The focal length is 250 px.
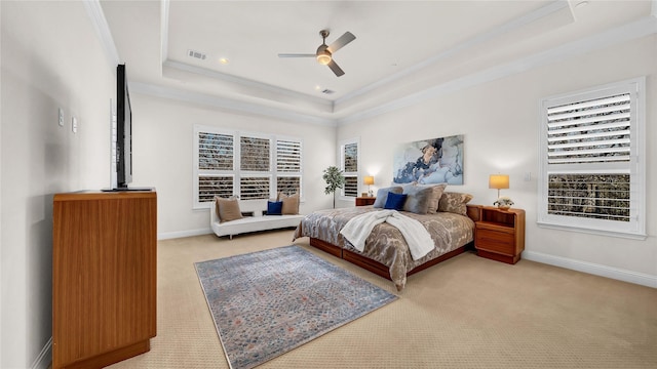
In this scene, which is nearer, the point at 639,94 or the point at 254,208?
the point at 639,94

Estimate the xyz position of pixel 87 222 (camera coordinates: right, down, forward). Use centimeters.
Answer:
(-145, 23, 152)

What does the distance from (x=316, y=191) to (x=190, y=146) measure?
10.7ft

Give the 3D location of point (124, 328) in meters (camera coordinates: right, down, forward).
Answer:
(-1.32, 0.93, 1.63)

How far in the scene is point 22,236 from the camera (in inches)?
54.2

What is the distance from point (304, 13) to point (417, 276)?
3.47 meters

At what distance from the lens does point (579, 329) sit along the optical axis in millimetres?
2025

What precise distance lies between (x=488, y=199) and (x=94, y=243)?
16.2ft

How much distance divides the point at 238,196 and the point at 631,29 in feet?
21.6

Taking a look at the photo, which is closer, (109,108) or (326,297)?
(326,297)

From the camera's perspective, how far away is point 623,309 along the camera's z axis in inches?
91.8

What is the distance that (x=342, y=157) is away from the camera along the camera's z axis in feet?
23.8

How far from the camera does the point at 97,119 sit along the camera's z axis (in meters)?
2.83

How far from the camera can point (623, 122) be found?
9.86 ft

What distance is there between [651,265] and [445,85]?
368 cm

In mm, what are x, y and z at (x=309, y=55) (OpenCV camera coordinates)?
(-251, -1703, 3326)

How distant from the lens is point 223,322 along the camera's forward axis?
2094mm

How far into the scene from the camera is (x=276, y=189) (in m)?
6.34

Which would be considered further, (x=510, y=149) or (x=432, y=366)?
(x=510, y=149)

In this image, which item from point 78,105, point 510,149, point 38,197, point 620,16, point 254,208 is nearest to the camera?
point 38,197

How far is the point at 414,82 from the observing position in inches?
180

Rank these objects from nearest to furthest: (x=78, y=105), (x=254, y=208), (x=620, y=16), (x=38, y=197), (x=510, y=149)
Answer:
(x=38, y=197)
(x=78, y=105)
(x=620, y=16)
(x=510, y=149)
(x=254, y=208)

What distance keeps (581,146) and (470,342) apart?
312 cm
